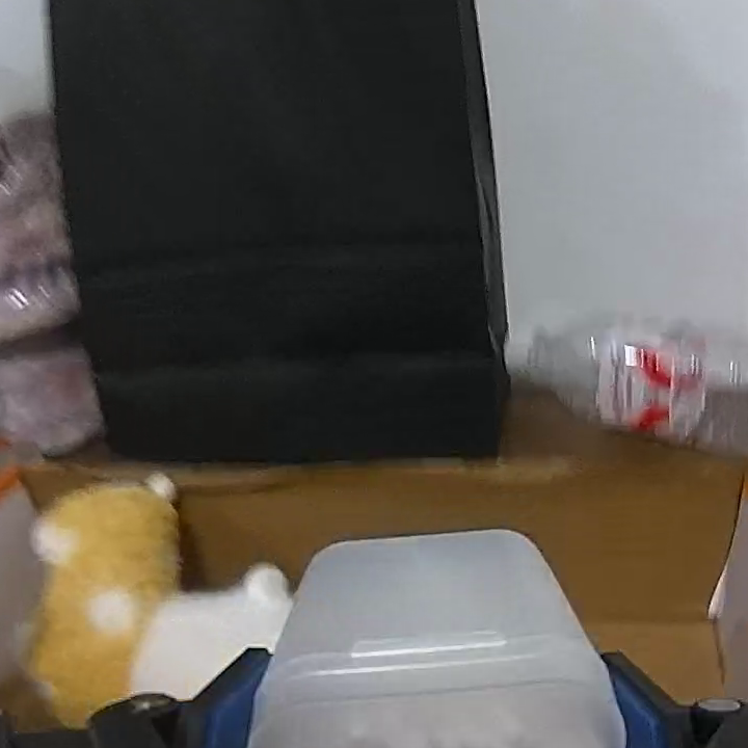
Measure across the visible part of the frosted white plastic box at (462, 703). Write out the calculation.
True size: about 5.3 cm
Endpoints: (257, 703), (615, 703)
Size in the image = 615 - 257 = 358 px
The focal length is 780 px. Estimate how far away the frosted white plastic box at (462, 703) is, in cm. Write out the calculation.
Distance from the camera = focal length * true size / size in the image = 780 * 5.3 / 358 = 11.5 cm
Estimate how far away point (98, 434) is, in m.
0.53
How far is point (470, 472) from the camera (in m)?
0.29
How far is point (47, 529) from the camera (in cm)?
27.6
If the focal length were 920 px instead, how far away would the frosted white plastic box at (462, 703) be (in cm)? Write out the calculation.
Distance from the camera = focal length * true size / size in the image = 920 * 5.3 / 358 = 13.6 cm
